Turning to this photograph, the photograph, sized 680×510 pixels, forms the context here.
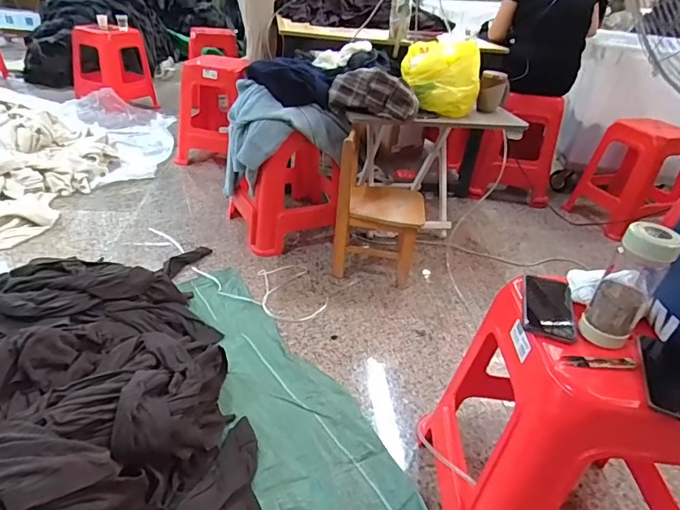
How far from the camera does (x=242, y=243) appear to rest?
173.2 cm

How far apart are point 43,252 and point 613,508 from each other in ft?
5.886

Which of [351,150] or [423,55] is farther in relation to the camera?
[423,55]

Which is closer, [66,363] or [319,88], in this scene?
[66,363]

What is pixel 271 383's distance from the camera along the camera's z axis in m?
1.184

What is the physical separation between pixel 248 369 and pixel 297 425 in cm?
21.4

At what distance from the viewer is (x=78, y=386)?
3.027ft

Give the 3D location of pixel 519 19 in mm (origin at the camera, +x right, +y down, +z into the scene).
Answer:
(749, -989, 1917)

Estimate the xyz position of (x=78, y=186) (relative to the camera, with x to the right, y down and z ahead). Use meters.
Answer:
(-1.115, -0.291, 1.900)

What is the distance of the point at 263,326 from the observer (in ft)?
4.432

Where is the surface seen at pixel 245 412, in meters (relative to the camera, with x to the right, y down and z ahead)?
(-0.232, 0.383, 1.101)

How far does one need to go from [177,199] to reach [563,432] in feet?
5.747

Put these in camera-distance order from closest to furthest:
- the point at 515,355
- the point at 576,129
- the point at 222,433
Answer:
the point at 515,355 → the point at 222,433 → the point at 576,129

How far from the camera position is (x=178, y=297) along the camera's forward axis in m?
1.331

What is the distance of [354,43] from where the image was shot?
1.613 metres

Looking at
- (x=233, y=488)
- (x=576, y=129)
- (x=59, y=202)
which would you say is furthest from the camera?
(x=576, y=129)

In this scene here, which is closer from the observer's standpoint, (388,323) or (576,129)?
(388,323)

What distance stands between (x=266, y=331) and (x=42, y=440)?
65.4cm

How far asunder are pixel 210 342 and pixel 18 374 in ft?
1.552

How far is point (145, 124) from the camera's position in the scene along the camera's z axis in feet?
8.580

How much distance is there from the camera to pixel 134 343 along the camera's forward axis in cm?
106.3

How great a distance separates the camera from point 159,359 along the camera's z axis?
1049 millimetres

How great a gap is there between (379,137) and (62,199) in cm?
132.8
